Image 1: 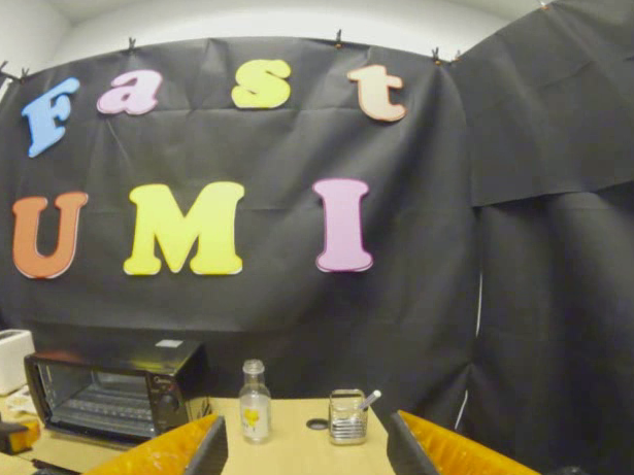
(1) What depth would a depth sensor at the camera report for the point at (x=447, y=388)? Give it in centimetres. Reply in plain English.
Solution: From where the picture was taken, the point at (x=447, y=388) is about 92.6 centimetres away.
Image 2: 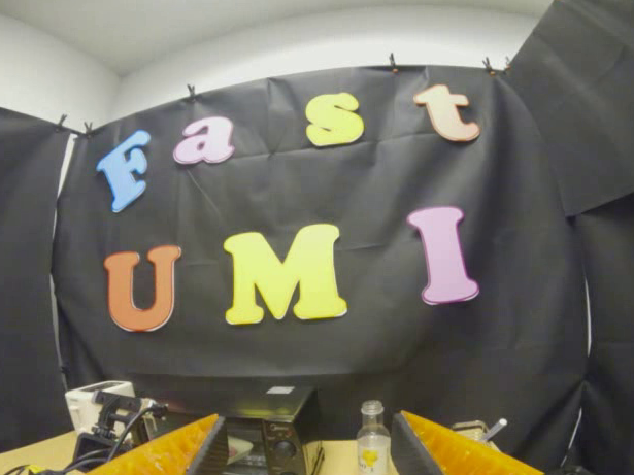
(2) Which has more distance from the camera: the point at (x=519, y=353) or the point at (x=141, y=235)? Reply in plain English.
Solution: Of the two, the point at (x=141, y=235) and the point at (x=519, y=353), the farther is the point at (x=141, y=235).
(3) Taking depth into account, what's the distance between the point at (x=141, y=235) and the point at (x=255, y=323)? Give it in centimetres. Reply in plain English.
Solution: Going straight from the point at (x=141, y=235) to the point at (x=255, y=323) covers 57.0 centimetres.
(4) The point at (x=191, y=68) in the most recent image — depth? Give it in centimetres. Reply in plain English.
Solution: Seen from the camera, the point at (x=191, y=68) in the most recent image lies at a depth of 193.2 centimetres.
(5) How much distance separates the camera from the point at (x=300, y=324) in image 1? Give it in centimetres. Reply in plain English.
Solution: The point at (x=300, y=324) in image 1 sits 92.4 centimetres from the camera.
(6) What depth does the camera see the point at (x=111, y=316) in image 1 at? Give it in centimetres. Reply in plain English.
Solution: The camera is separated from the point at (x=111, y=316) in image 1 by 83.9 centimetres.
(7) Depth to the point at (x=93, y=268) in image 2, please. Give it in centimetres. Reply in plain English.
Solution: The camera depth at the point at (x=93, y=268) in image 2 is 108.0 centimetres.
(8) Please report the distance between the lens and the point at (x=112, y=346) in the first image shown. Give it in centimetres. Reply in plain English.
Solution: The distance between the lens and the point at (x=112, y=346) in the first image shown is 59.2 centimetres.
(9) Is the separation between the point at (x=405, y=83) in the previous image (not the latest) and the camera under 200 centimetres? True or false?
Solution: true
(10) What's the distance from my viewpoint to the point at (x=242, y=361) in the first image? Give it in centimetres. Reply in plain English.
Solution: The camera is separated from the point at (x=242, y=361) in the first image by 87.9 centimetres.
